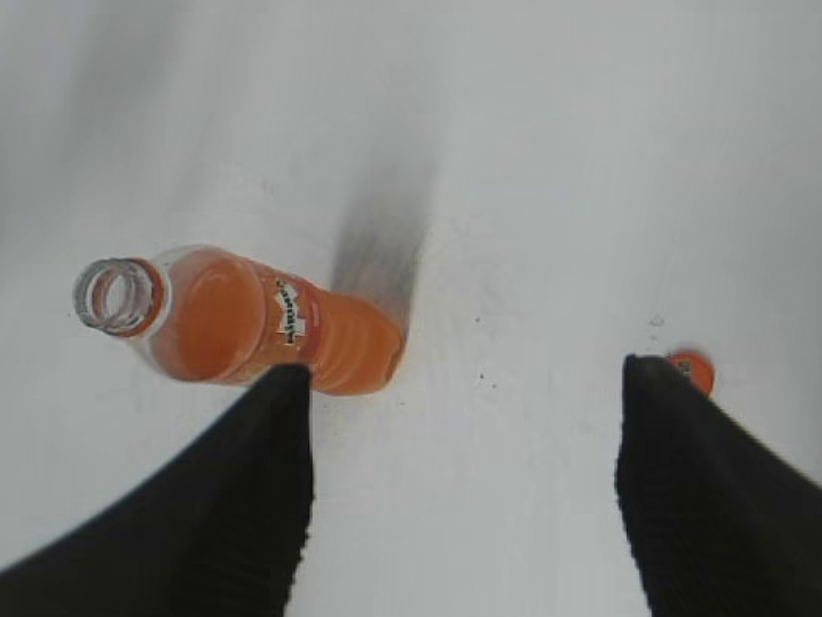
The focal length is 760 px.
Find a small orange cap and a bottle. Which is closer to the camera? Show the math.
Small orange cap: at (700, 367), depth ≈ 44.0 cm
Bottle: at (208, 313), depth ≈ 31.7 cm
Compare the depths: 31.7 < 44.0
Closer: bottle
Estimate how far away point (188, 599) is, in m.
0.070
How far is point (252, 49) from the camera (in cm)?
57.6
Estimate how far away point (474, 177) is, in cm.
50.7
